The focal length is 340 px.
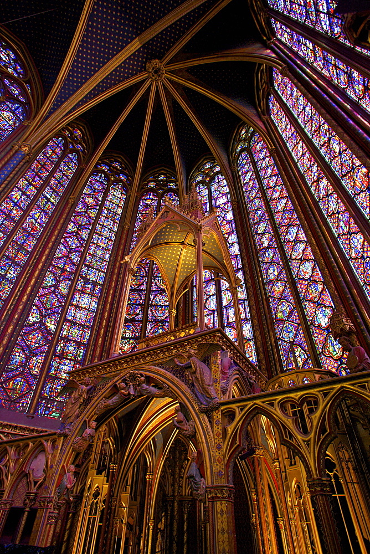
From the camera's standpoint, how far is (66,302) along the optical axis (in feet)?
35.9

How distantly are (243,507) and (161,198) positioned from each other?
12.3 metres

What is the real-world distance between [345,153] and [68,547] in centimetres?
952

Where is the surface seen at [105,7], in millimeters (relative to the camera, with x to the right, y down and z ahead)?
(-2739, -9287, 11656)

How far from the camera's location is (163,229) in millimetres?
8609

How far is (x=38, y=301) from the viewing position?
34.2 ft

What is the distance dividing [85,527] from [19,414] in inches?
135

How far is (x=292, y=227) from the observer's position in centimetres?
955

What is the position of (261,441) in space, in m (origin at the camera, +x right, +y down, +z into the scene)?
(1.33, 2.87, 5.88)

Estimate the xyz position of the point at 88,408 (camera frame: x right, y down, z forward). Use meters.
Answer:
(-1.71, 2.34, 6.01)

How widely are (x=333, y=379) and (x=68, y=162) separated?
13.0m

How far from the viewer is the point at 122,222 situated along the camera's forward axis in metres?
14.0

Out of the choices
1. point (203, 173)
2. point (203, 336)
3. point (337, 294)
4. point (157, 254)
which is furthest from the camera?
point (203, 173)

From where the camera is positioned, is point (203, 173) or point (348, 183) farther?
point (203, 173)

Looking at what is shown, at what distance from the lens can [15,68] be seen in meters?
11.8

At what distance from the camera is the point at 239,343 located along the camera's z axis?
695 centimetres

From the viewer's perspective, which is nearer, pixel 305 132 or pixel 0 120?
pixel 305 132

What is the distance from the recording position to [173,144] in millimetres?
14578

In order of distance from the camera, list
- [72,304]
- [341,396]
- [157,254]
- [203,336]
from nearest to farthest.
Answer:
[341,396]
[203,336]
[157,254]
[72,304]

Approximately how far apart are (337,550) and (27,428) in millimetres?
7466

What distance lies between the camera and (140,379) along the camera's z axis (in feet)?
18.9

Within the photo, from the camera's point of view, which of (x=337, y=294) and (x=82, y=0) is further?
(x=82, y=0)

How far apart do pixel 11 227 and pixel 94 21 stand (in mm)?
7797
